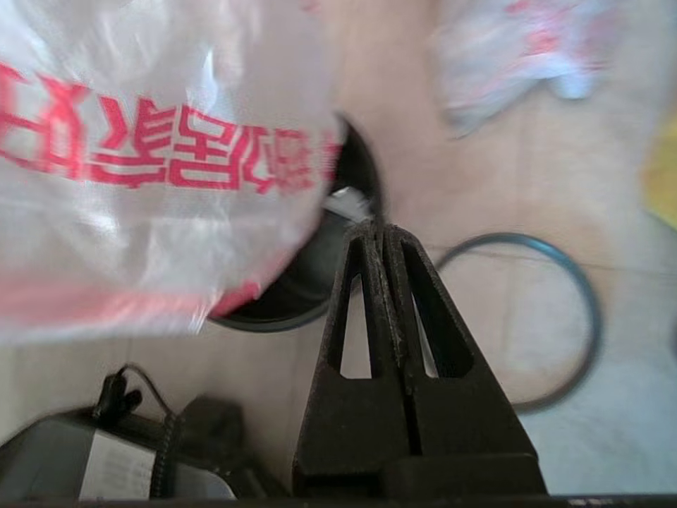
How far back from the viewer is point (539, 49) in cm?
59.7

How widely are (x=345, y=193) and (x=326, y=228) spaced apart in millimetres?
60

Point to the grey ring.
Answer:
(520, 318)

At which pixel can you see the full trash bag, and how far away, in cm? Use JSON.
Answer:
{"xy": [513, 56], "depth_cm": 61.1}

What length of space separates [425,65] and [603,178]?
0.313 meters

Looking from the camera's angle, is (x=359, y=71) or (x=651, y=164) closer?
(x=651, y=164)

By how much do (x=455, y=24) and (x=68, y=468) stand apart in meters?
0.726

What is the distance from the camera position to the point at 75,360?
2.652 ft

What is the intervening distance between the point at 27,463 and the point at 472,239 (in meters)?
0.621

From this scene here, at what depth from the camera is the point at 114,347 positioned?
78.7cm

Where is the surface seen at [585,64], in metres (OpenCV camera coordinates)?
(0.327, -0.251, 0.597)

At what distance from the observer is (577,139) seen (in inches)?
25.61

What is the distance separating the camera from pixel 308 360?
27.60 inches

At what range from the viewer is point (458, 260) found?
671 millimetres

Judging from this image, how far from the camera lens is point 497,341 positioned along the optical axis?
648mm

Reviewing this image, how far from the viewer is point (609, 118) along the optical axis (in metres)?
0.643

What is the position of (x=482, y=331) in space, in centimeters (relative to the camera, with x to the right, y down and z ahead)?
(20.6, 11.2, 65.2)
